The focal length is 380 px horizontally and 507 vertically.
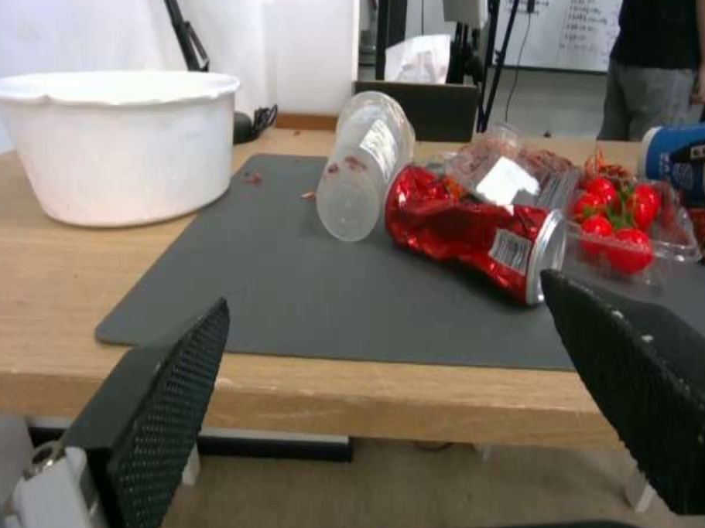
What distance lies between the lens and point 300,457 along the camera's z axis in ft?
3.762

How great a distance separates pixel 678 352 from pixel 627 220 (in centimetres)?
34.6

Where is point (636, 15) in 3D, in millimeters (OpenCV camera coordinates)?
(1166, -766, 1548)

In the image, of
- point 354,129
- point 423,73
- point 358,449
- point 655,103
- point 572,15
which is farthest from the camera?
point 572,15

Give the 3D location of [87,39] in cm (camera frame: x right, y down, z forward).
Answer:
(-53.8, -34.2, 75.8)

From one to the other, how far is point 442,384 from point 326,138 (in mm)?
542

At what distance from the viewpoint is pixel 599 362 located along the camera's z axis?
0.092 meters

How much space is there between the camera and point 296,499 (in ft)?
3.436

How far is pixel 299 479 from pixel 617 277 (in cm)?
98.2

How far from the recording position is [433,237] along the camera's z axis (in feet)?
1.014

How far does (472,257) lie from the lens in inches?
11.25

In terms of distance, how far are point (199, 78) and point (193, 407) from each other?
0.472 metres

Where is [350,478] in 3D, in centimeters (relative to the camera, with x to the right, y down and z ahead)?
(-0.5, 47.1, 110.3)

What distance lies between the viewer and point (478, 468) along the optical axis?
3.772 feet

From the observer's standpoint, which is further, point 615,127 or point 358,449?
point 615,127

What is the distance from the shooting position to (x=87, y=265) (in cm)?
29.9

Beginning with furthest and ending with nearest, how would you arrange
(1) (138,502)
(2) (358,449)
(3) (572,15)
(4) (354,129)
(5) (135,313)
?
(3) (572,15)
(2) (358,449)
(4) (354,129)
(5) (135,313)
(1) (138,502)

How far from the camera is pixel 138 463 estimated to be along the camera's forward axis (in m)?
0.070

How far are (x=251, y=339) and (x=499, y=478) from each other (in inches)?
44.07

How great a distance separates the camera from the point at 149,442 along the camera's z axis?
74 mm

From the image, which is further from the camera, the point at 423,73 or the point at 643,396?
the point at 423,73

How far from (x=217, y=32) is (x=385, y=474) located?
967mm
